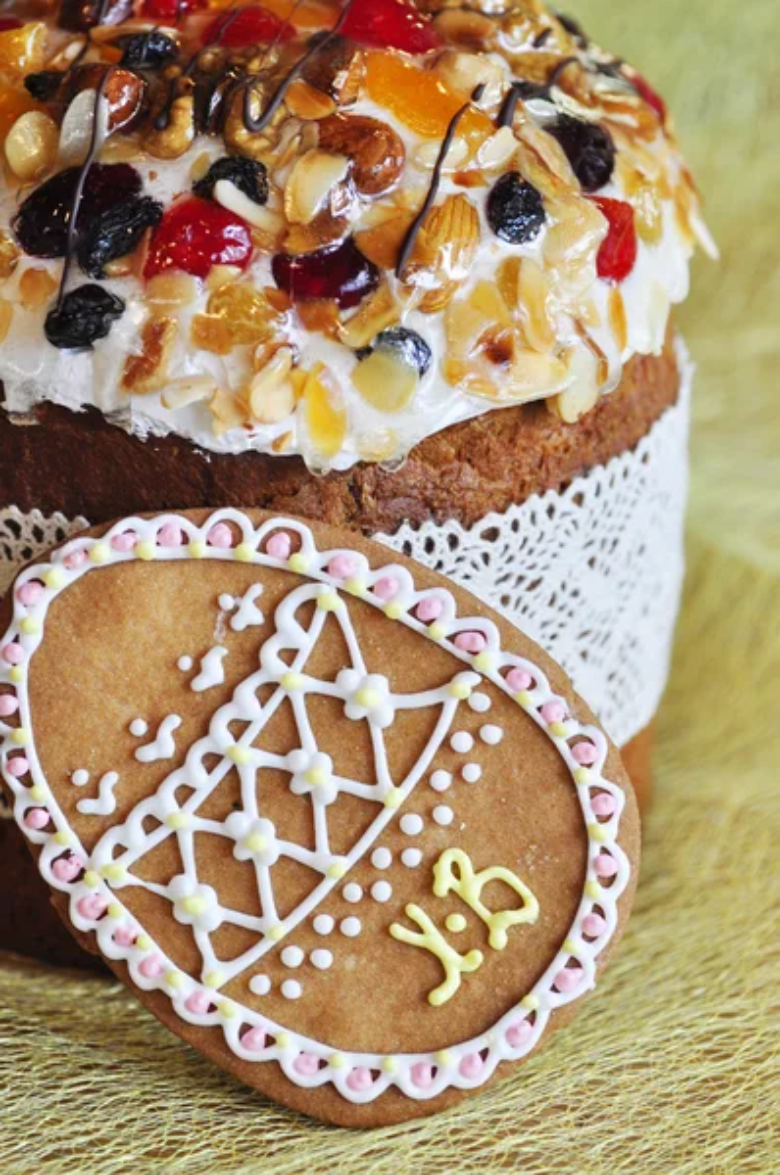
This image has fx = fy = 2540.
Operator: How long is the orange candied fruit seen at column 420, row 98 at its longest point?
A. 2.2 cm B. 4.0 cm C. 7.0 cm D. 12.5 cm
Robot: A
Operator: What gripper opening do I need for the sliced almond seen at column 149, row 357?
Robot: 0.6 cm
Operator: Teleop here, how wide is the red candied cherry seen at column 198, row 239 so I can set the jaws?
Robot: 1.6 cm
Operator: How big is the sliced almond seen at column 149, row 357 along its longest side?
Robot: 1.3 cm
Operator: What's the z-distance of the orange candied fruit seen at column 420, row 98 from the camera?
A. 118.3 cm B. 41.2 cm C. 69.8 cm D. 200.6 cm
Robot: B
